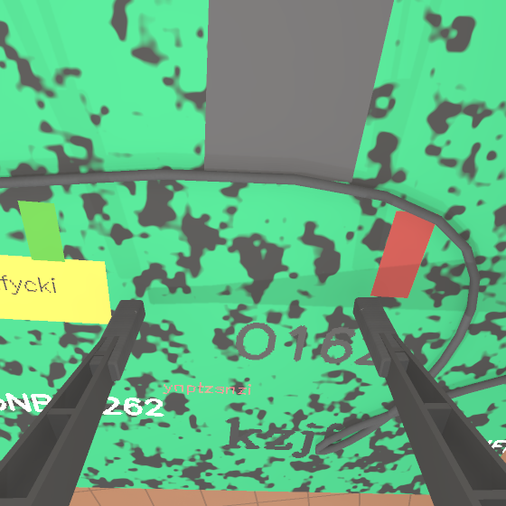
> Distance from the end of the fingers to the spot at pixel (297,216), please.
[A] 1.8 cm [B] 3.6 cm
[B]
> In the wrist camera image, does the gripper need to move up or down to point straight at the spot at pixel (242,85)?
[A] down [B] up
[B]
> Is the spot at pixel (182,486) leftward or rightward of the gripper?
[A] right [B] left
[B]
